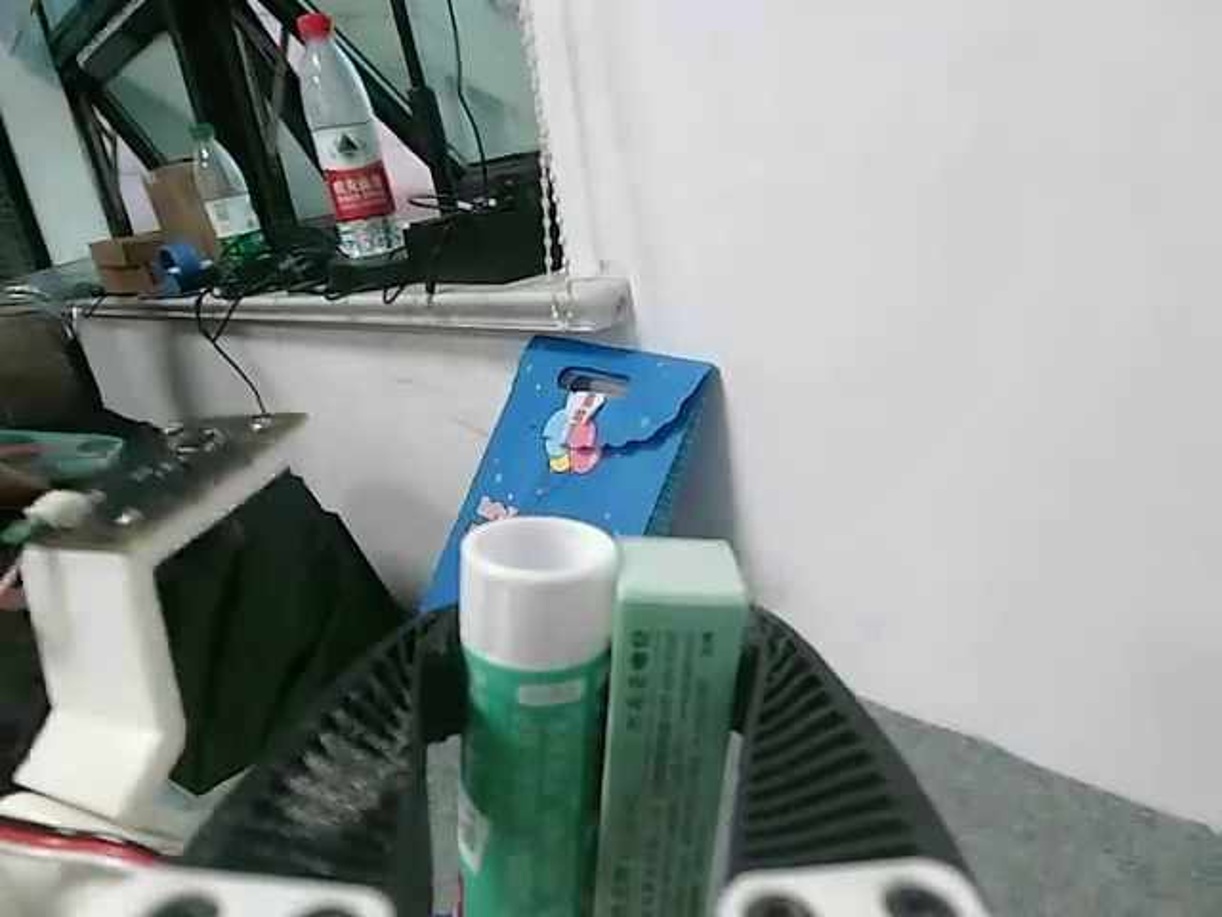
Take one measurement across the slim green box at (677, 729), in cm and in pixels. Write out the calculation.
Actual size ≈ 1.7 cm
Edges: (607, 725), (729, 733)
Size in pixels = √((729 − 607)² + (733 − 725)²) = 122 px
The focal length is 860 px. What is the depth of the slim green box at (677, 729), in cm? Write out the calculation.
Distance from the camera = focal length × actual size / size in pixels = 860 × 1.7 / 122 = 12.0 cm
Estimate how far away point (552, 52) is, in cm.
57.4
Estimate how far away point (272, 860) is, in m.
0.076
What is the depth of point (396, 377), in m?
0.926
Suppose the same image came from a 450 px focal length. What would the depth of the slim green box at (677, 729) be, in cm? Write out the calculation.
Distance from the camera = focal length × actual size / size in pixels = 450 × 1.7 / 122 = 6.3 cm
